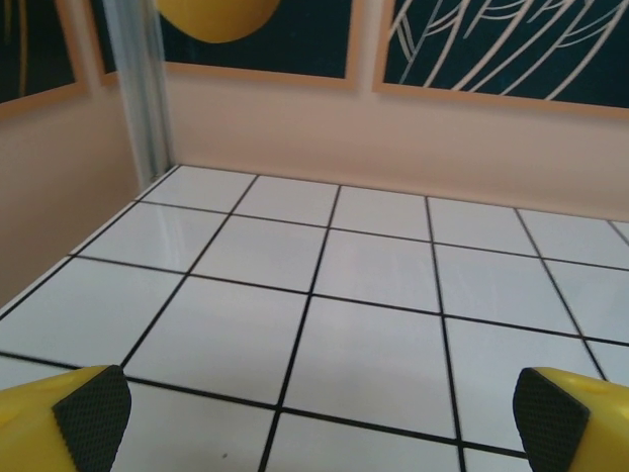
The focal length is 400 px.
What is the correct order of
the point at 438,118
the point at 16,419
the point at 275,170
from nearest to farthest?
the point at 16,419 < the point at 438,118 < the point at 275,170

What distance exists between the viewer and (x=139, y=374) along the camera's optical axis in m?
0.24

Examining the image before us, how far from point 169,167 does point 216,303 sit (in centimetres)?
29.0

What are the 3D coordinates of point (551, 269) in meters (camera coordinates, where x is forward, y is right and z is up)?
(0.354, 0.212, -0.030)

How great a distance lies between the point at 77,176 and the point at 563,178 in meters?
0.52

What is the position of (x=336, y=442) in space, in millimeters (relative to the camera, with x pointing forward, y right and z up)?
(210, 12, -109)

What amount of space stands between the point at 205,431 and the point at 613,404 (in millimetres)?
193

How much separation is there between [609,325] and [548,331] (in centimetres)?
5.1

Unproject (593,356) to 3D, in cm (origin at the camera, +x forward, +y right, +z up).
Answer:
(27.1, 19.2, -8.3)

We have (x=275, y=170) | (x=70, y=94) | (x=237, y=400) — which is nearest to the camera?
(x=237, y=400)

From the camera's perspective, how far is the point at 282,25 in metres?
0.43

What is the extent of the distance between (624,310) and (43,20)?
538 millimetres

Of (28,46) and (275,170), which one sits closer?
(28,46)

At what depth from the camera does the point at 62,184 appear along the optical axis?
0.37 meters

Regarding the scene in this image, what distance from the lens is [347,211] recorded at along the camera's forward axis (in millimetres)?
423

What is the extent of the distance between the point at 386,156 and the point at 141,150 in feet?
0.97

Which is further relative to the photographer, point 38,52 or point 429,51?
point 429,51

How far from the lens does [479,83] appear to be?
1.388ft

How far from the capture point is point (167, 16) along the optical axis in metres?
0.45

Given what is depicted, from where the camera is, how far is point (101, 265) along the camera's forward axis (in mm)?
325

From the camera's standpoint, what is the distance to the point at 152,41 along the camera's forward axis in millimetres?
449

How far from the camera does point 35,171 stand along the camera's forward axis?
342 mm

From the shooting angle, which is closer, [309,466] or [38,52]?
[309,466]
